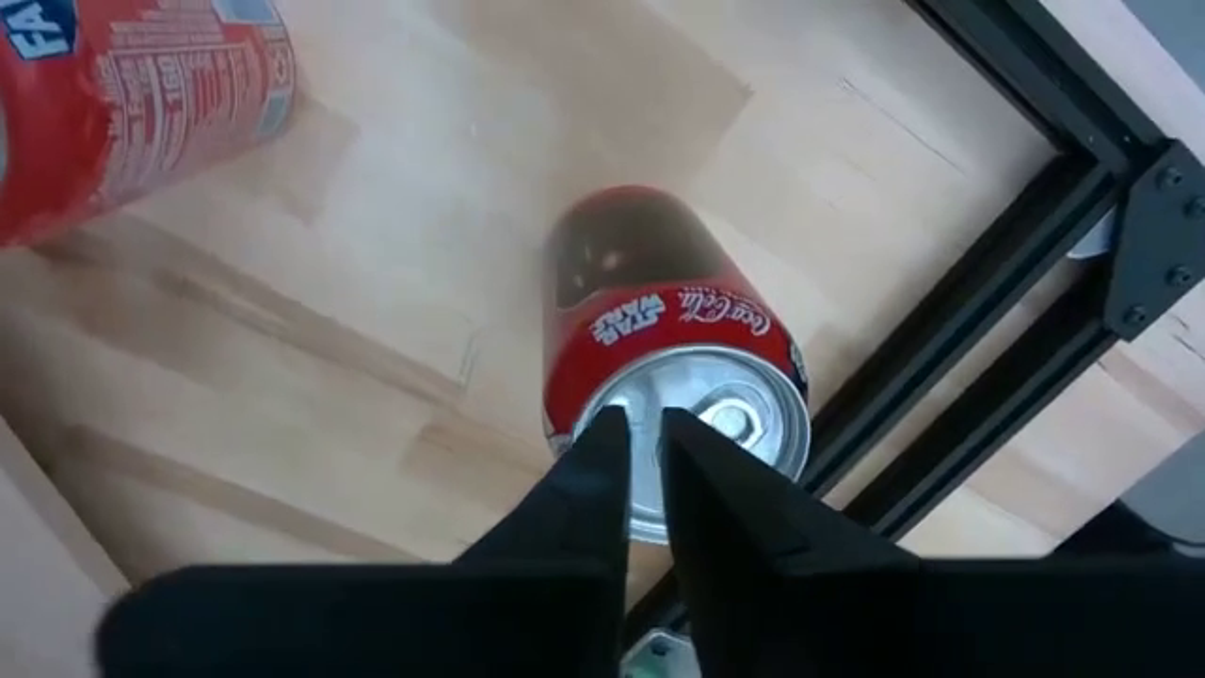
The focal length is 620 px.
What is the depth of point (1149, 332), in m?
0.283
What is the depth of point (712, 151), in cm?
23.0
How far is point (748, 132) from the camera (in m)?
0.228
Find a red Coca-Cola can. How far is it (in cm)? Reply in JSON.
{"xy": [667, 338], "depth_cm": 12.9}
